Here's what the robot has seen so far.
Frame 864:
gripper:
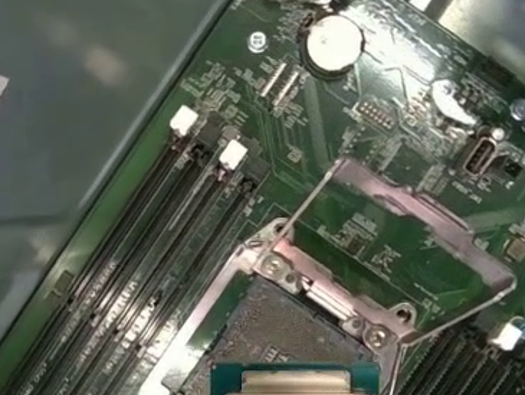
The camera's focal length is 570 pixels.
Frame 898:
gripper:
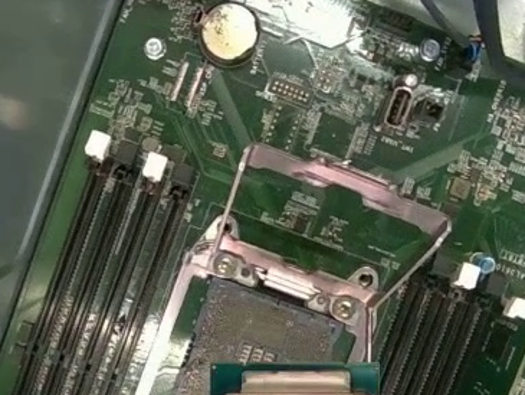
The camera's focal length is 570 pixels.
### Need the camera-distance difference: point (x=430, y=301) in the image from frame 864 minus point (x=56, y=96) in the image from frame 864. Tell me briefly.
Looks like 3.1 in.

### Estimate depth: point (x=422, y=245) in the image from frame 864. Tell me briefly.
Close to 8.5 in.

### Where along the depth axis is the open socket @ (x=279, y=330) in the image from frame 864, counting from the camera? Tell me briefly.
Roughly 8.3 in.

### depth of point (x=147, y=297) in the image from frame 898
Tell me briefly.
Depth: 8.3 in.

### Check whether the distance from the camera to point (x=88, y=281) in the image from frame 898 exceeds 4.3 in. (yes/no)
yes

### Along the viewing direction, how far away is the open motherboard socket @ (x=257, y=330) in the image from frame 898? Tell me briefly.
8.3 in.

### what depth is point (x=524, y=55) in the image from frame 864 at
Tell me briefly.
About 9.0 in.

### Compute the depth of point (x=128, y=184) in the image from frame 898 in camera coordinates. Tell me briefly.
Close to 8.1 in.

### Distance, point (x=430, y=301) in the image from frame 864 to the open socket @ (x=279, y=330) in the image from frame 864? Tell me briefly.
2.3 in or so.

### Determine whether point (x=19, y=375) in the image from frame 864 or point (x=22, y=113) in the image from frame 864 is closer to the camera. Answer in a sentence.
Point (x=22, y=113) in the image from frame 864 is nearer.

